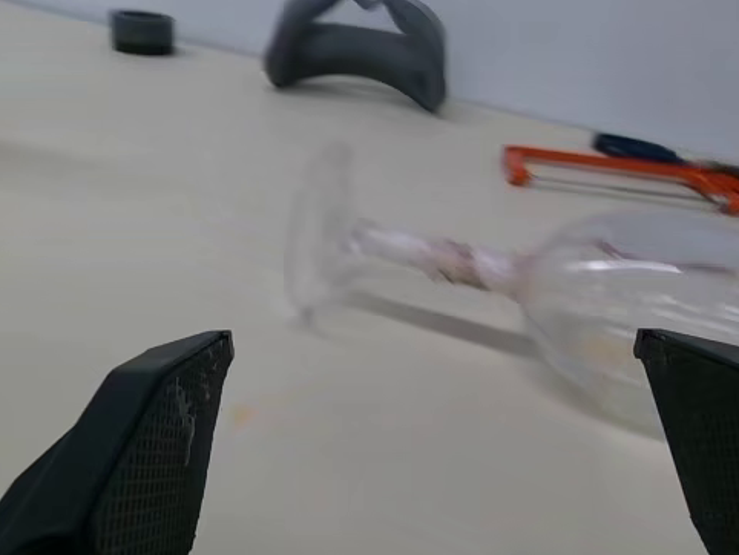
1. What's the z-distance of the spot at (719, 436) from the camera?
3.1 in
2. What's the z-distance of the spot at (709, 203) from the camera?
18.9 in
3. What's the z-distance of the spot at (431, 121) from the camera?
22.4 in
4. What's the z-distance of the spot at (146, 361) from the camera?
3.1 in
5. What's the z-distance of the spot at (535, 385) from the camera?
9.2 in
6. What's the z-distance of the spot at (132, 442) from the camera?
2.5 in
